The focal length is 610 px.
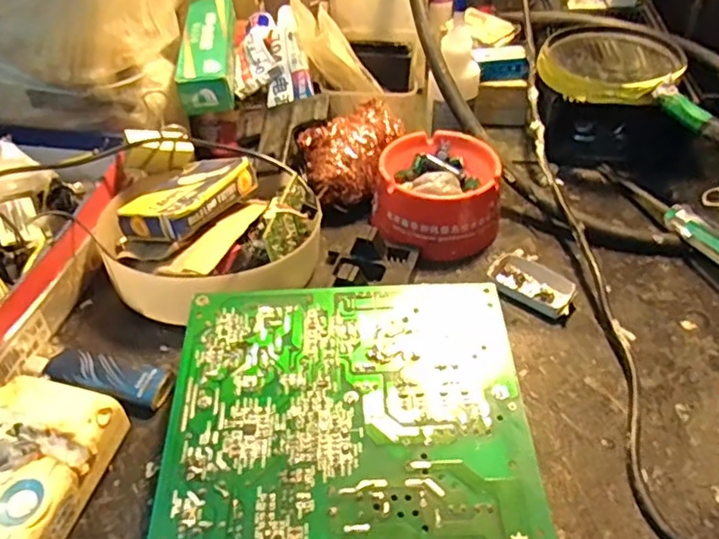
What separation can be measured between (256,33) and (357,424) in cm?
32.3

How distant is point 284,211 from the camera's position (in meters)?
0.37

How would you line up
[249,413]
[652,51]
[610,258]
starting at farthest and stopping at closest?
[652,51]
[610,258]
[249,413]

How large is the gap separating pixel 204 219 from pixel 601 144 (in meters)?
0.31

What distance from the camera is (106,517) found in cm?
27.3

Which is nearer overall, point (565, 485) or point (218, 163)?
point (565, 485)

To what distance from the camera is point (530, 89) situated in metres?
0.47

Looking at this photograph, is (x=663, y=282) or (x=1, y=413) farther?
(x=663, y=282)

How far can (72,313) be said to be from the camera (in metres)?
0.37

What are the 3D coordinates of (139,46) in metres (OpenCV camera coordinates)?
(-0.150, -0.153, 0.411)

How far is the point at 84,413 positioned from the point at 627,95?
0.38 metres

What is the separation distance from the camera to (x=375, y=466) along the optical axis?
0.25 meters

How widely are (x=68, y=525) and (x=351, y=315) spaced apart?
0.515 feet

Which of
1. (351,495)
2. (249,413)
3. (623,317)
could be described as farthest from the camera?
(623,317)

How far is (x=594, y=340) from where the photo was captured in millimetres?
352

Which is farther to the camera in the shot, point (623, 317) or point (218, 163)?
point (218, 163)

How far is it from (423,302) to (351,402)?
6.7 centimetres

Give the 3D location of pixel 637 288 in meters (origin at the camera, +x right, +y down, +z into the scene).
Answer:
(0.171, 0.012, 0.384)

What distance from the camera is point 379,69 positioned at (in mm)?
512

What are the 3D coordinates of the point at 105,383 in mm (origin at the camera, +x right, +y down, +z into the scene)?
(-133, 59, 313)

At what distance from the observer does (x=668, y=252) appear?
0.40 meters

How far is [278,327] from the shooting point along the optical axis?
0.30 m

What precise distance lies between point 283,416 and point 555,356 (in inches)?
6.32
